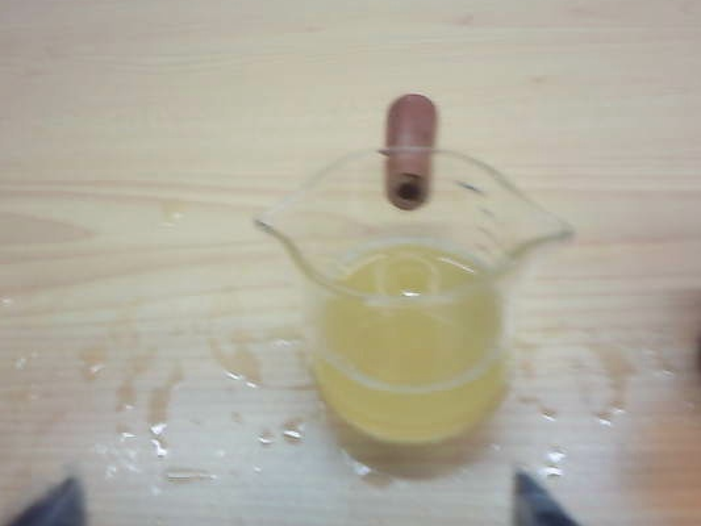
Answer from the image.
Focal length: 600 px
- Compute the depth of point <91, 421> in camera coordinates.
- 174mm
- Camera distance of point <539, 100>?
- 285mm
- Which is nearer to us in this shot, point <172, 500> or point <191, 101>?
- point <172, 500>
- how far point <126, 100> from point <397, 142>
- 189mm
